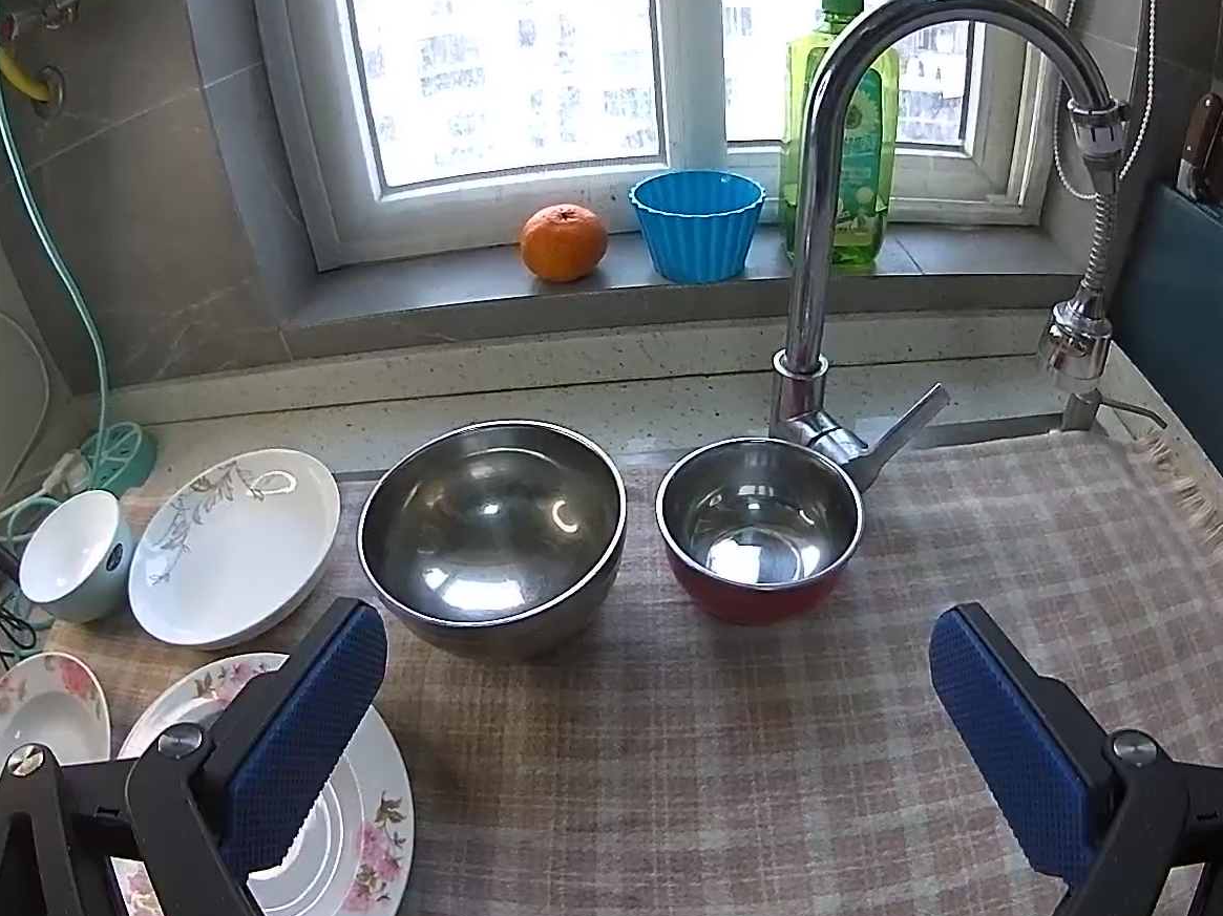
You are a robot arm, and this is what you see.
Do you think the big steel bowl located at x=493, y=528 or the flowered plate located at x=358, y=832 is closer to the camera?
the flowered plate

Could you tell me whether the blue cup located at x=698, y=224 would fit into a gap 6.7 cm wide?
nope

I'm trying to figure out if the blue cup located at x=698, y=224 or the small red bowl located at x=761, y=528 is closer to the camera. Which?
the small red bowl

What distance is there between the big steel bowl located at x=493, y=528 and the tap located at x=820, y=213?
25.8 cm

